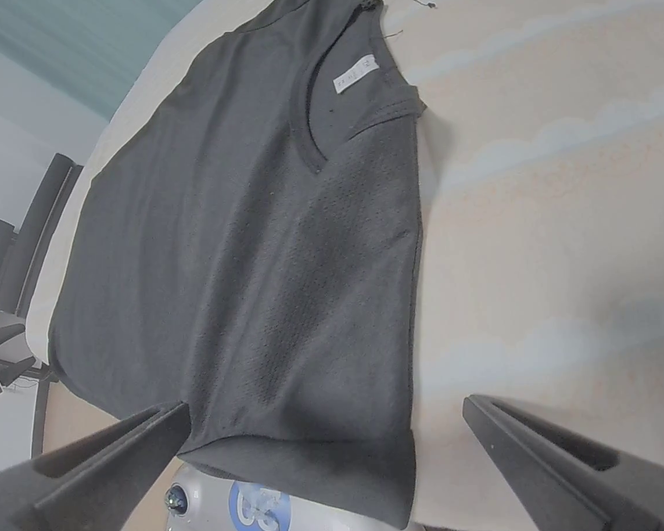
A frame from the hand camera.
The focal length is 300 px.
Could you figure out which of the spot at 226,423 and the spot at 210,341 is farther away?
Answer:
spot at 210,341
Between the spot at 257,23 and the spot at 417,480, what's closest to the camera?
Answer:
spot at 417,480
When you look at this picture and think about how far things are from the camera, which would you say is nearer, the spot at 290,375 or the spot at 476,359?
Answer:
spot at 476,359
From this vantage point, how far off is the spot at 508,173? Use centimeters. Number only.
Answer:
11
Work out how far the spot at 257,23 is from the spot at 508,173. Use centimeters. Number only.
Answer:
37
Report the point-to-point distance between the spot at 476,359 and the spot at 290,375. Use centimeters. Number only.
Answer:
7
